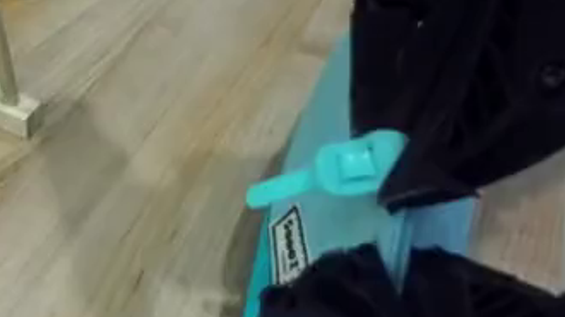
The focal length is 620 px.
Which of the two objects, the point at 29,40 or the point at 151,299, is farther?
the point at 29,40

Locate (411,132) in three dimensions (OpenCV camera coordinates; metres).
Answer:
(0.037, -0.007, 0.182)

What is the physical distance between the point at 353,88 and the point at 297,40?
0.769ft

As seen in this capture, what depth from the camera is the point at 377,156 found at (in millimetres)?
183

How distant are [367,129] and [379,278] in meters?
0.04

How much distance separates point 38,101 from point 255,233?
129 millimetres

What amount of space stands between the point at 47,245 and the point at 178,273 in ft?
0.20

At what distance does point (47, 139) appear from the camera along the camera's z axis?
318 mm

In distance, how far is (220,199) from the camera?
0.32m

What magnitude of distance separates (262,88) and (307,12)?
0.292ft

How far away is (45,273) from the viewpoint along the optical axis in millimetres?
266

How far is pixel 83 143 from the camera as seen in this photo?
1.054ft

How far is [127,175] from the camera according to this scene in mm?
313

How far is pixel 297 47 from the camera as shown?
0.41m

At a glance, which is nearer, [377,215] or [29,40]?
[377,215]

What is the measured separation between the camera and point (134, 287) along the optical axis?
27.1 cm

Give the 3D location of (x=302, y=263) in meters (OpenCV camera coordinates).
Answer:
(0.007, 0.036, 0.213)

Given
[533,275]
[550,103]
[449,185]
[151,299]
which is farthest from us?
[533,275]

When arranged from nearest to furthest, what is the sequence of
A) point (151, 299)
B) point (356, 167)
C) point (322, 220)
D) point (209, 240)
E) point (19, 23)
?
1. point (356, 167)
2. point (322, 220)
3. point (151, 299)
4. point (209, 240)
5. point (19, 23)

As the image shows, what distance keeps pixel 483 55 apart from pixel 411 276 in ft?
0.21

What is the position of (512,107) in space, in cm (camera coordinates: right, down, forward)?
(5.0, -1.1, 14.1)

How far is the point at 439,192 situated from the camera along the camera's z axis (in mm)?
168

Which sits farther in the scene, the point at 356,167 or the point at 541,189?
the point at 541,189
